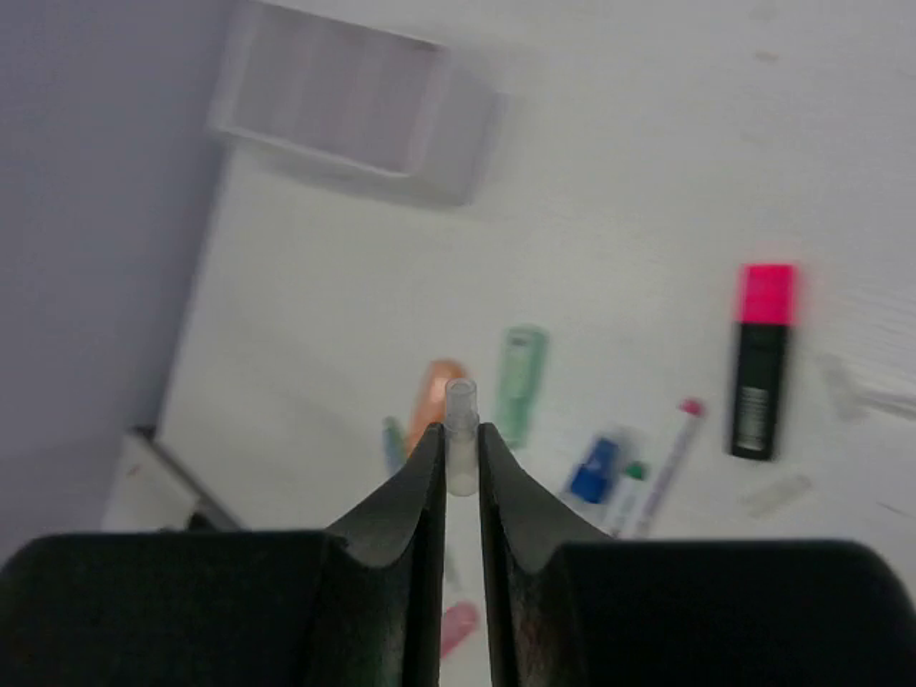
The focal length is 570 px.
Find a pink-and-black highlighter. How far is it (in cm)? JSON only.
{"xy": [767, 285], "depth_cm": 32.7}
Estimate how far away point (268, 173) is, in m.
0.717
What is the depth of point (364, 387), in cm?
55.7
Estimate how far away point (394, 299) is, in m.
0.554
